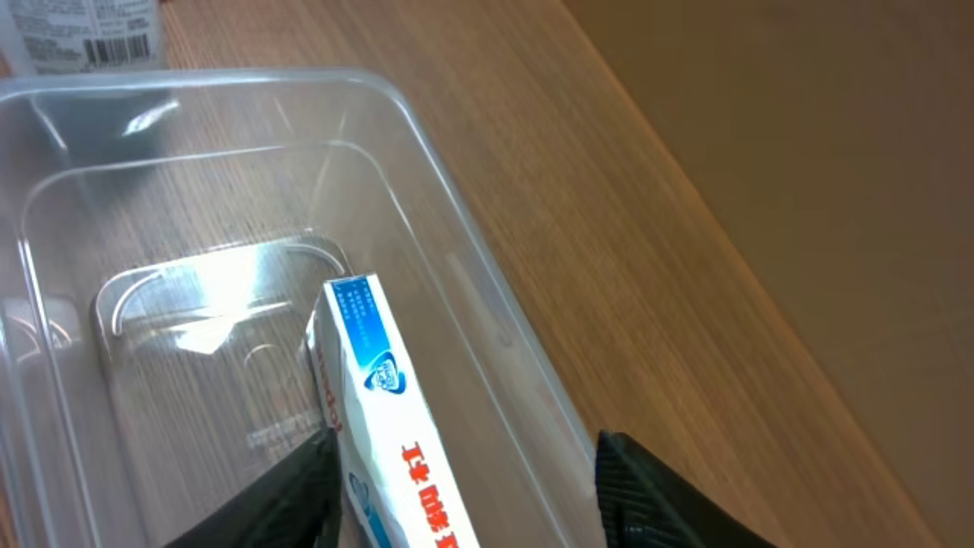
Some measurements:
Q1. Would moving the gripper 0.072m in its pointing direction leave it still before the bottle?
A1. yes

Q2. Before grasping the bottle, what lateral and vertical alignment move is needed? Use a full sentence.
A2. To aim the arm at the bottle, jog it 0.18m left and 0.08m up.

